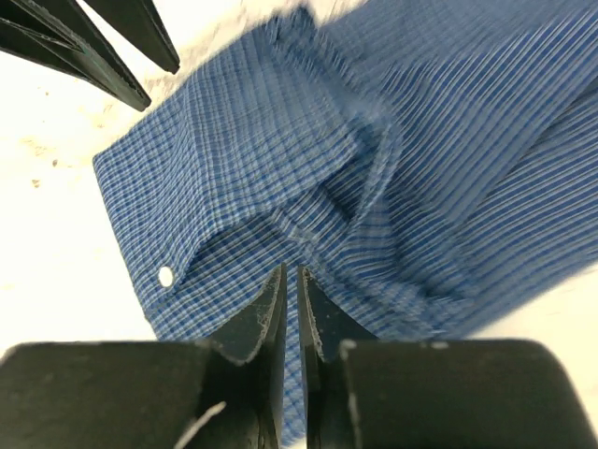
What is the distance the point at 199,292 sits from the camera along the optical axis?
230 mm

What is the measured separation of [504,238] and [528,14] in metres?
0.151

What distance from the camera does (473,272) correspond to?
235 millimetres

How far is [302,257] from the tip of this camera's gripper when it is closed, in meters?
0.077

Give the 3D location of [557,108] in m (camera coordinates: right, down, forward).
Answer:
(0.160, -0.072, 0.222)

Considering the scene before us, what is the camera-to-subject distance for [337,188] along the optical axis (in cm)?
20.9

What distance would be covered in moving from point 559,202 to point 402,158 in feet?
0.340

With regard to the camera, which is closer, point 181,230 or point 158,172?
point 181,230

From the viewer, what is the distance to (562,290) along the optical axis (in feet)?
0.766

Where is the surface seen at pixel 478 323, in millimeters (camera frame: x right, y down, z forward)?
(119, 64, 237)

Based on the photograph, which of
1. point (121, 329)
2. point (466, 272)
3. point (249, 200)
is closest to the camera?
point (249, 200)

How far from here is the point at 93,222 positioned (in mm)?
308

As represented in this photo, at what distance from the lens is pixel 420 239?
23.8 cm

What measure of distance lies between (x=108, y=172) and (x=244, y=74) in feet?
0.428

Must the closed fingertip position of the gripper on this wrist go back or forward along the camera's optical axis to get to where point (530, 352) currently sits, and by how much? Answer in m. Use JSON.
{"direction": "back", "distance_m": 0.116}

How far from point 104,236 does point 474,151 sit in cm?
29.0

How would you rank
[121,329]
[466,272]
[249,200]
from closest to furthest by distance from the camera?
[249,200]
[466,272]
[121,329]

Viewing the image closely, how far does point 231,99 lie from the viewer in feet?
0.822

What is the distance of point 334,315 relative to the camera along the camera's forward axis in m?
0.094

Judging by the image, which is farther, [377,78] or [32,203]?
[32,203]

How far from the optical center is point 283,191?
0.646ft

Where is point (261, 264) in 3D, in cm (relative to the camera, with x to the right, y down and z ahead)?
(-2.3, 2.5, 23.3)

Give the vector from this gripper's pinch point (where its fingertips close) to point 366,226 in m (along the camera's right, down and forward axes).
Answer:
(0.042, -0.020, 0.064)

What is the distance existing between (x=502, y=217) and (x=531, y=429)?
0.787ft

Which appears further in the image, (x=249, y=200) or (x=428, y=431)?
(x=249, y=200)

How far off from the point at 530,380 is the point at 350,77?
25.2 cm

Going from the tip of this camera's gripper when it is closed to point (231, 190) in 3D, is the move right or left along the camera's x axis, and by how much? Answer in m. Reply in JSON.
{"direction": "left", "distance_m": 0.036}
